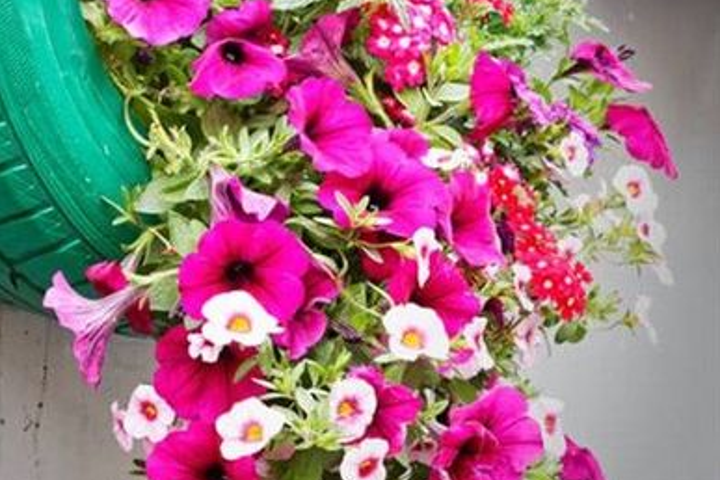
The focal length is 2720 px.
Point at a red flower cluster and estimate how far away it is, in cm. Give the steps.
Position in the image: (538, 248)
Edge pixels: (493, 166), (579, 317)
Size in the image = √((579 - 493)² + (317 - 166)²) = 174 px
True size ≈ 10.9 cm
Distance from the camera = focal length × true size / size in the image = 2720 × 10.9 / 174 = 170.4 cm
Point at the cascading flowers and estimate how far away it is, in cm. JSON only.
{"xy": [337, 201], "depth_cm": 161.8}
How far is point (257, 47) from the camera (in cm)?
166.7
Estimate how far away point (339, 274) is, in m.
1.627
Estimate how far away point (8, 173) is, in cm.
170.7
